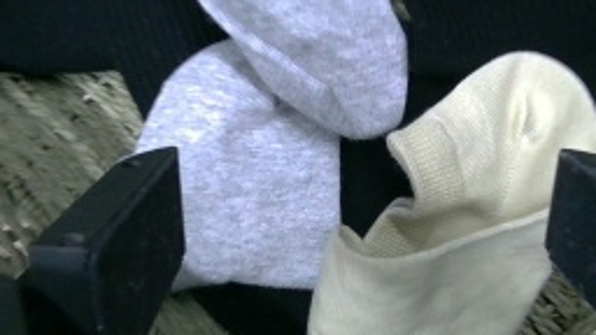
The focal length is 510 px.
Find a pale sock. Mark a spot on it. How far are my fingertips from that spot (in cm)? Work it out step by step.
Where the fingertips would meet: at (360, 185), depth ≈ 11.2 cm
Pale sock: at (429, 287), depth ≈ 14.2 cm
Forward = object depth - fingertip depth = 14.2 - 11.2 = 3.0 cm
Right of the fingertips ≈ 2.2 cm
Down from the fingertips ≈ 3.1 cm
Distance = √(forward² + right² + down²) = √(3.0² + 2.2² + 3.1²) = 4.8 cm
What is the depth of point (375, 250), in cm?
14.7
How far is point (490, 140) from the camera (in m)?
0.16
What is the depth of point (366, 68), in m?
0.17
